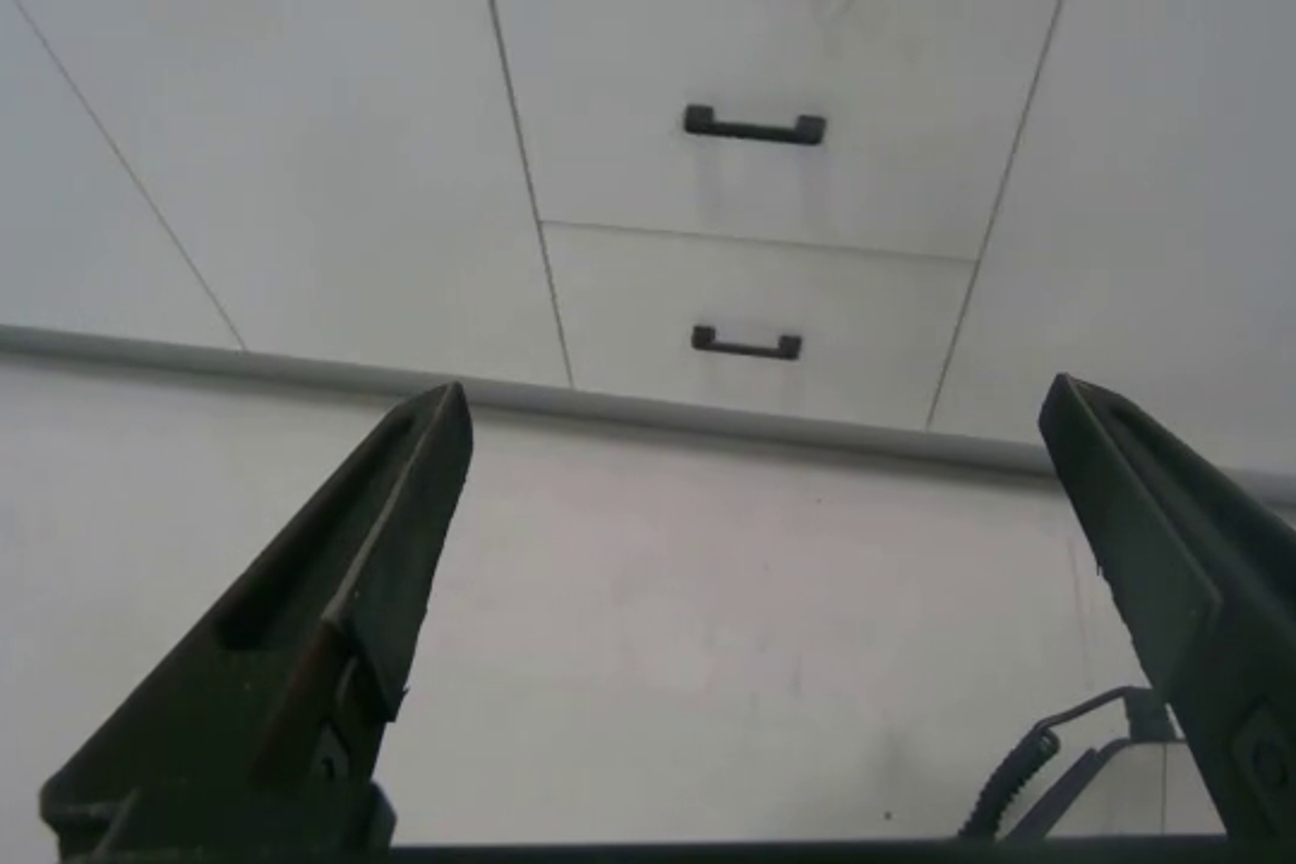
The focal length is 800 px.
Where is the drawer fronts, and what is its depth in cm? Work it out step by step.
Location: (754, 229)
Opposite edges: (526, 129), (1009, 129)
Apparent span = 1009 - 526 = 483 px
Actual span ≈ 35.7 cm
Depth = focal length × actual span / apparent span = 800 × 35.7 / 483 = 59.1 cm
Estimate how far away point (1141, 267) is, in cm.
62.3
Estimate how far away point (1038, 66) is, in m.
0.517
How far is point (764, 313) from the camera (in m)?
0.720
